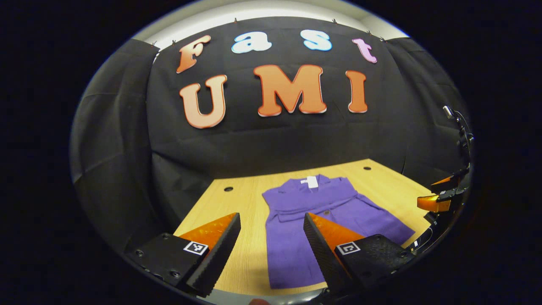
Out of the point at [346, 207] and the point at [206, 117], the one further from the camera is the point at [206, 117].
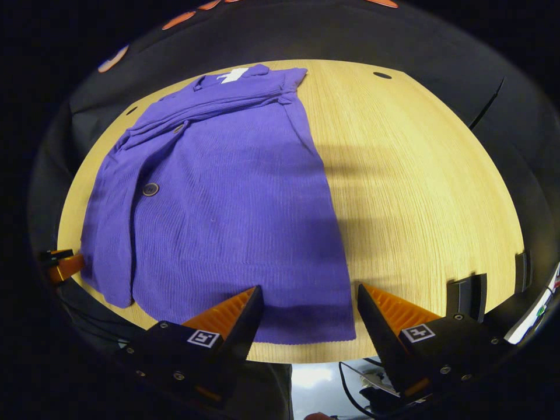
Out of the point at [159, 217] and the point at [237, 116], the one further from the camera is the point at [237, 116].
